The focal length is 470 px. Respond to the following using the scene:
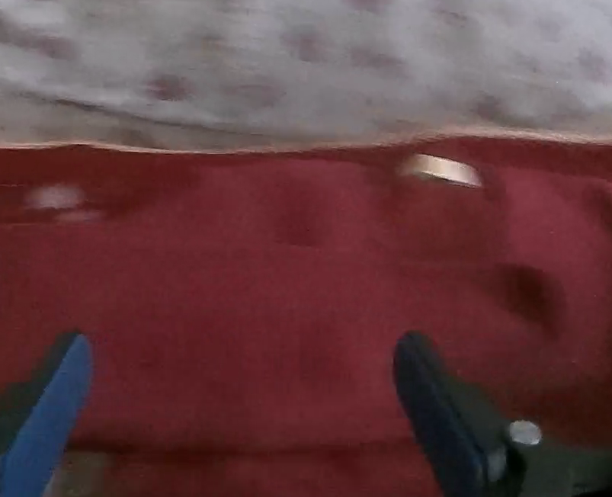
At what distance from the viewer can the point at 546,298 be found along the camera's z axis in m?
0.249

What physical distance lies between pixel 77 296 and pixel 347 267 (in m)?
0.145

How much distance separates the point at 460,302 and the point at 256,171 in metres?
0.155

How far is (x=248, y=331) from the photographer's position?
22.0 cm

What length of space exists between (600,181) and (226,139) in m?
0.304

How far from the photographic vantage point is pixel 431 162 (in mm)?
317

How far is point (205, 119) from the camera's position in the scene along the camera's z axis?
0.352m

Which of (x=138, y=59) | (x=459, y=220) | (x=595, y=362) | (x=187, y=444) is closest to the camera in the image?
(x=187, y=444)

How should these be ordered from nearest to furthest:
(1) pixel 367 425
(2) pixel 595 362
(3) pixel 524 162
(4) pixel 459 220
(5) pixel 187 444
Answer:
(5) pixel 187 444 → (1) pixel 367 425 → (2) pixel 595 362 → (4) pixel 459 220 → (3) pixel 524 162

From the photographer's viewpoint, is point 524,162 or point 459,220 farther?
point 524,162

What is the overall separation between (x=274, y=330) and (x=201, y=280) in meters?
0.048

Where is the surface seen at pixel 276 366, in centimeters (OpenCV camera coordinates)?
(-1.3, 5.4, 20.8)

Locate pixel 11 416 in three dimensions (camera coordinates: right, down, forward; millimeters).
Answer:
(-56, 35, 74)

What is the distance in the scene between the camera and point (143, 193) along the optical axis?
320 millimetres

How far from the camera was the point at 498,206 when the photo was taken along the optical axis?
0.991 feet

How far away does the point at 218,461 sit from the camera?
171 millimetres

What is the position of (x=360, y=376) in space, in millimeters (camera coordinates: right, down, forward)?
(26, 59, 210)

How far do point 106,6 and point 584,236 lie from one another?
0.392 meters

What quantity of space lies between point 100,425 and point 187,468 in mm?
41

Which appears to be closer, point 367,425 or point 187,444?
point 187,444

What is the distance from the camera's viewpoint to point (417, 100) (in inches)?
14.01

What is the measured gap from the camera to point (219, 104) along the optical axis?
1.137 feet

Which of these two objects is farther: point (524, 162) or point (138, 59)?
point (524, 162)
